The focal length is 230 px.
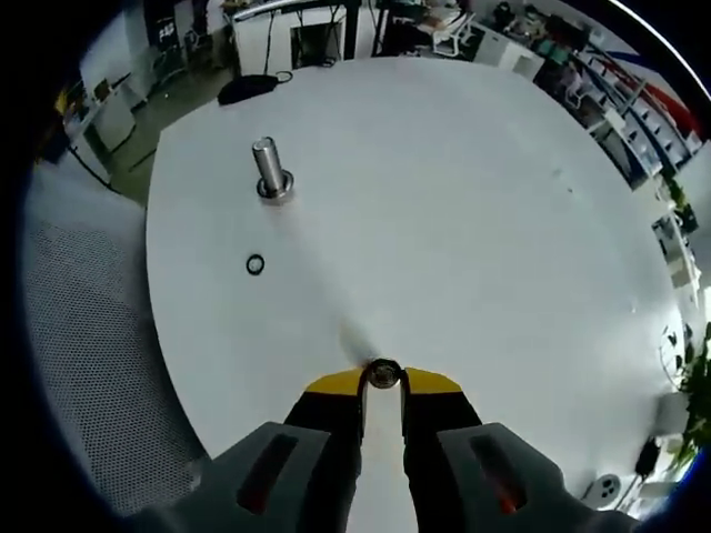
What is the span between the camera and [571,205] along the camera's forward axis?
0.27m

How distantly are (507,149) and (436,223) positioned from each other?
21.7 centimetres

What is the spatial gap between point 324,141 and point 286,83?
8.31 inches

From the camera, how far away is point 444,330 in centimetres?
17.9

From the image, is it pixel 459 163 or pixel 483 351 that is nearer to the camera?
pixel 483 351

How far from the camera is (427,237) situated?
0.21 m

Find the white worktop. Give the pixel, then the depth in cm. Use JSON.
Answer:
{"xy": [467, 222], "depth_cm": 22.1}

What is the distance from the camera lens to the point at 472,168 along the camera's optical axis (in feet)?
0.83

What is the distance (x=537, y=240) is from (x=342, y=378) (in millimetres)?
259

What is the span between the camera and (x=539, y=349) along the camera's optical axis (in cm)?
18.1

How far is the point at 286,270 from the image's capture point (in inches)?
7.21

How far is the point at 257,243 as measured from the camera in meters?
0.19

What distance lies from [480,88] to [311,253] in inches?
21.02

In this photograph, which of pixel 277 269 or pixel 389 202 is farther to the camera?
pixel 389 202

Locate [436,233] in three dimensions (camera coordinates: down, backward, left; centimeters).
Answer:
(-3.1, -21.1, -5.8)

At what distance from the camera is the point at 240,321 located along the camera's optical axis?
163 mm

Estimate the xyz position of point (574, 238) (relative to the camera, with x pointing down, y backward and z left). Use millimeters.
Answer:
(-41, -243, -289)

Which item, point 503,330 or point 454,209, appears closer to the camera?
point 503,330
